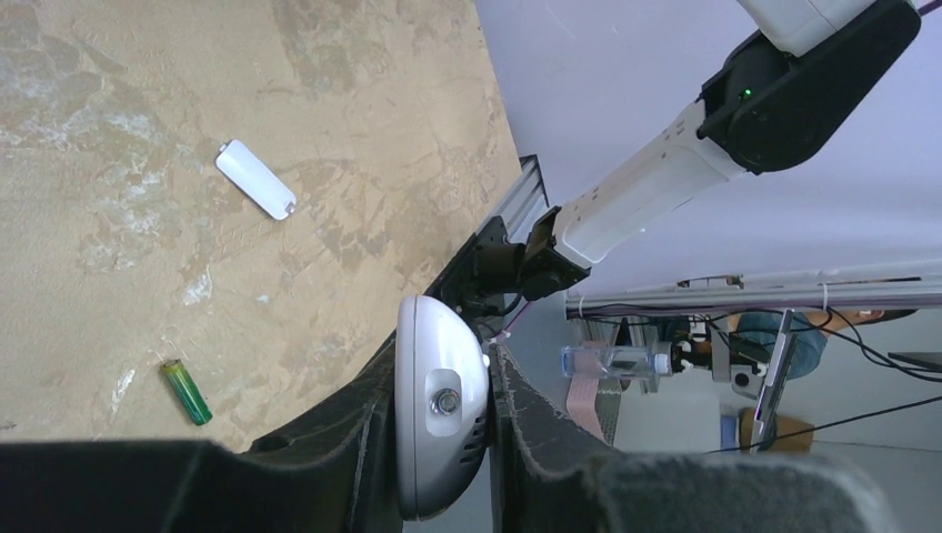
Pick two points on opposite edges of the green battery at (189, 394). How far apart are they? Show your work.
Actual span ≈ 4.4 cm
Opposite edges: (168, 361), (206, 421)
Span in pixels = √((206 − 168)² + (421 − 361)²) = 71 px
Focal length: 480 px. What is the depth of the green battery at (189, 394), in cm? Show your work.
Distance from the camera = focal length × actual span ÷ span in pixels = 480 × 4.4 ÷ 71 = 29.7 cm
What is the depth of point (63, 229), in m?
0.240
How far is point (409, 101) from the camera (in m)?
0.516
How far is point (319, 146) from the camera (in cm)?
39.8
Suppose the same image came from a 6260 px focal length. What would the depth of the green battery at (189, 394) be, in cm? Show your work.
Distance from the camera = focal length × actual span ÷ span in pixels = 6260 × 4.4 ÷ 71 = 387.9 cm
